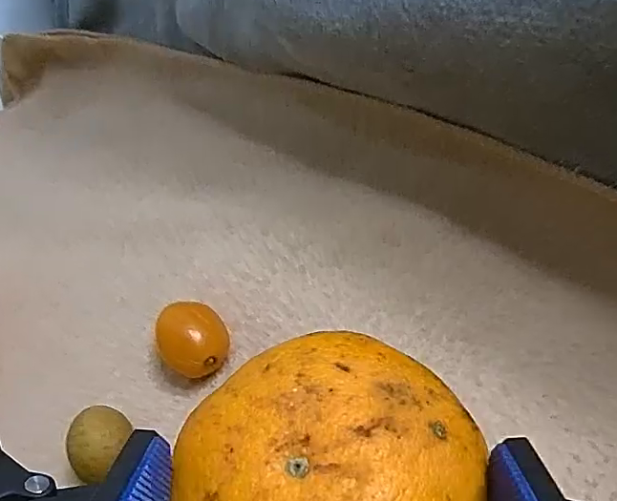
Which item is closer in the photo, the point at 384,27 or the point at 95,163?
the point at 384,27

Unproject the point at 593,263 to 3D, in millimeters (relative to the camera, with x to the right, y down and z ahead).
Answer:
(90, 3, 171)

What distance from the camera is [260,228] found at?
8.84 inches

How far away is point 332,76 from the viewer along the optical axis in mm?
219

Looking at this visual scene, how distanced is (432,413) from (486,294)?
0.074m

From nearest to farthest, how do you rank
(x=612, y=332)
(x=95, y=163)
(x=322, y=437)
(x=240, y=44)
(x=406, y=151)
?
(x=322, y=437)
(x=612, y=332)
(x=406, y=151)
(x=240, y=44)
(x=95, y=163)

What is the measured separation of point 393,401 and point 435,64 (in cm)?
10.6

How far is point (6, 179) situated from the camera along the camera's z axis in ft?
1.020

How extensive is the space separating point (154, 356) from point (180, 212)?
0.214 feet

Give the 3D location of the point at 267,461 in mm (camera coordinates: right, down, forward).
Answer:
(-8, 40, 107)

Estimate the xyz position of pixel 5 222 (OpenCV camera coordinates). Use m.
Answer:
(-0.163, -0.017, 0.288)

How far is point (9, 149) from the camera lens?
1.083 feet

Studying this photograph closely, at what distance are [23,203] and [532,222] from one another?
0.252 meters

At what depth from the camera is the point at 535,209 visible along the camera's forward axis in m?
0.186

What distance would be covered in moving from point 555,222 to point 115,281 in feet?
0.563

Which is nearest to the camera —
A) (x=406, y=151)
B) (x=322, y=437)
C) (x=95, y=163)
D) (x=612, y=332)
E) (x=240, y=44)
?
(x=322, y=437)

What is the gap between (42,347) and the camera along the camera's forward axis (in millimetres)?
230

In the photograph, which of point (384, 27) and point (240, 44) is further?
point (240, 44)

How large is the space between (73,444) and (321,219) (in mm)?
119

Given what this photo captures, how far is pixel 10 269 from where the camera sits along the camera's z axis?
265mm

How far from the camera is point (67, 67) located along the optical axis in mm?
341

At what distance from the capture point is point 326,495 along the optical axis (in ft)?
0.327

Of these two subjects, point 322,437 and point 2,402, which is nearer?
point 322,437
